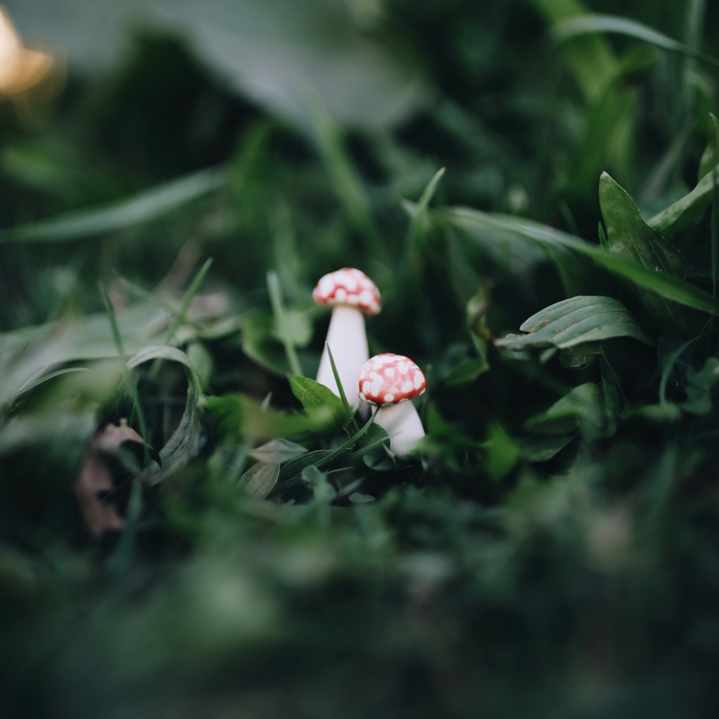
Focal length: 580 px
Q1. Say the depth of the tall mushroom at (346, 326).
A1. 13.4 cm

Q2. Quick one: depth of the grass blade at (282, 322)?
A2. 13.1 cm

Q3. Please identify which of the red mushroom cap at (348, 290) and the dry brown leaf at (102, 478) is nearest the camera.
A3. The dry brown leaf

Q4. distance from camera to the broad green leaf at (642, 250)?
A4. 11.8 cm

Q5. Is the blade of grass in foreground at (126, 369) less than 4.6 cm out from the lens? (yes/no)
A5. No

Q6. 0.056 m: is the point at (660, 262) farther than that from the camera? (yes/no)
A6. Yes

